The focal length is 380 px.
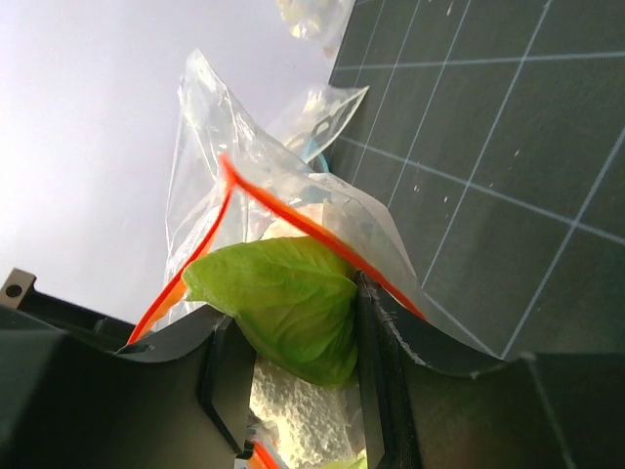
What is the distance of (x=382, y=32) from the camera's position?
0.54m

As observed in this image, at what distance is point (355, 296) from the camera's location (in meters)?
0.12

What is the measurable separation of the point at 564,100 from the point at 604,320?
0.15 m

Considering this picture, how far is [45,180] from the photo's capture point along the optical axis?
65.4 centimetres

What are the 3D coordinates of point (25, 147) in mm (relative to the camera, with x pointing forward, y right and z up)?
(626, -477, 144)

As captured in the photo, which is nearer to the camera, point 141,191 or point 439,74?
point 439,74

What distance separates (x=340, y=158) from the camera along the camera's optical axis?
0.58 metres

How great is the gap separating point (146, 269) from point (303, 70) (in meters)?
0.50

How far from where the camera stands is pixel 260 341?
0.341 feet

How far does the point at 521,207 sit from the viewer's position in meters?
0.28

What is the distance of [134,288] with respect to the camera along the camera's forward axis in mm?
780

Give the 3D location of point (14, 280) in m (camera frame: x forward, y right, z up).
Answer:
(0.176, -0.140, -0.022)

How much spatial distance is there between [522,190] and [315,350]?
244 mm

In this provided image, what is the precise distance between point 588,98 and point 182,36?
2.006 feet

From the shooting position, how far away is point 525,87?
11.77 inches

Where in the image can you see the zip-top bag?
(210, 127)

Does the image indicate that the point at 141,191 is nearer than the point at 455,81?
No

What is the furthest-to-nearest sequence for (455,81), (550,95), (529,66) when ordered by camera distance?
(455,81) → (529,66) → (550,95)
